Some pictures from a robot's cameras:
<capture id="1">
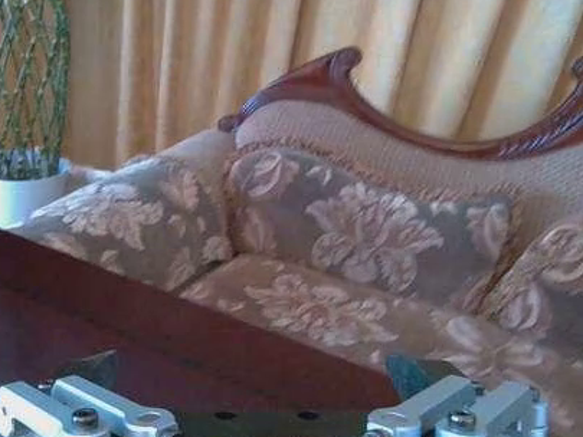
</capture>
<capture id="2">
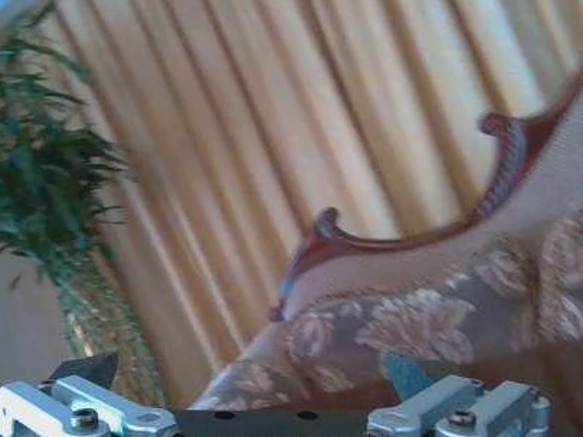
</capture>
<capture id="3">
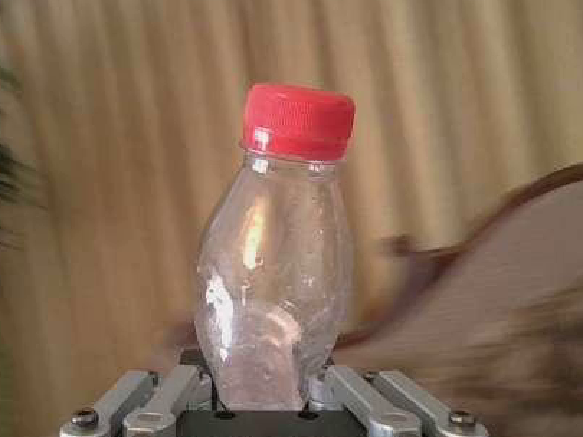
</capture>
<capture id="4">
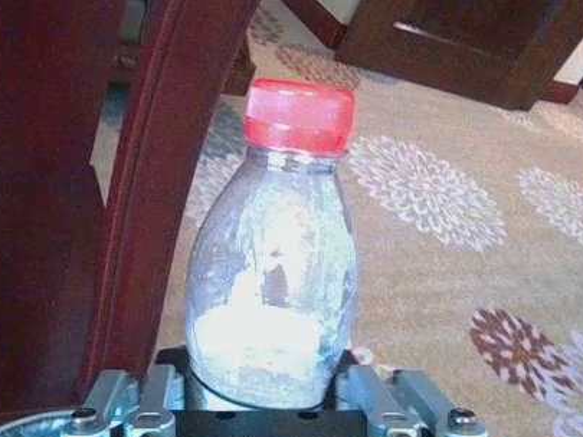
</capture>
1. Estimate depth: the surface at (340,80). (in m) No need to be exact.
about 1.8 m
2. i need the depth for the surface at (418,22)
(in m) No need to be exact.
about 2.0 m
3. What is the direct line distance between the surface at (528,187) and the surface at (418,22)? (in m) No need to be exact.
about 0.7 m
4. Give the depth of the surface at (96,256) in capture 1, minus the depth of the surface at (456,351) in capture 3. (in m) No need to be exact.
-0.3 m
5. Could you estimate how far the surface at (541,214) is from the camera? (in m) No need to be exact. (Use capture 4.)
about 1.6 m
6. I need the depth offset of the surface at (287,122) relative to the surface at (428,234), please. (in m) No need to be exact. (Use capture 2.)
about 0.6 m
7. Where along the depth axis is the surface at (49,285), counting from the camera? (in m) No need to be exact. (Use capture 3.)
about 2.2 m
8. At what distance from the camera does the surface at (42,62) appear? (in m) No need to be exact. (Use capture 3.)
about 2.2 m
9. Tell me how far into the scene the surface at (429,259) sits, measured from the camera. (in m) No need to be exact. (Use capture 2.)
about 1.7 m
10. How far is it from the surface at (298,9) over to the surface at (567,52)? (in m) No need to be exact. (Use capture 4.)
about 1.0 m
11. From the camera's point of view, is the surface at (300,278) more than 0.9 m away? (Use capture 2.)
yep
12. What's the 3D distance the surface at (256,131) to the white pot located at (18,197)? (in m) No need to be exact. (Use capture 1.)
about 0.9 m
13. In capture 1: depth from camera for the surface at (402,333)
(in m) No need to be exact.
about 1.2 m
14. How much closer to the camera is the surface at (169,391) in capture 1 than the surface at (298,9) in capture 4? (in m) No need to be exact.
1.8 m
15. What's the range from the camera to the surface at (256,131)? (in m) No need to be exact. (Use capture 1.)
about 1.6 m
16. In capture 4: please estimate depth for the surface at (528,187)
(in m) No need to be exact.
about 1.8 m
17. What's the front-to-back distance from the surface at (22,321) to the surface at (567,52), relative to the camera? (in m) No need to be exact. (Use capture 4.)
about 1.6 m
